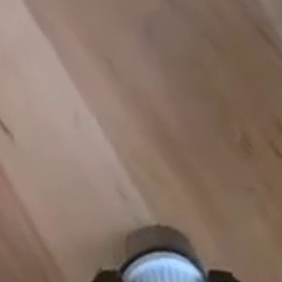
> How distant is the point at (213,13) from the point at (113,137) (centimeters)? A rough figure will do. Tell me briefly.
Around 4cm, point to point.
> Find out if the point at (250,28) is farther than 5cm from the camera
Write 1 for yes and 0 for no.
1
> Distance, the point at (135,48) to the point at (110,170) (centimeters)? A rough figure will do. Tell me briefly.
3cm
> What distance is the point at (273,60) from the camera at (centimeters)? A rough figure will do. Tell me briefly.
Approximately 13cm.
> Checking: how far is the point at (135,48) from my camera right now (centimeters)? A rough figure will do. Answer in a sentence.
I'd say 14cm.
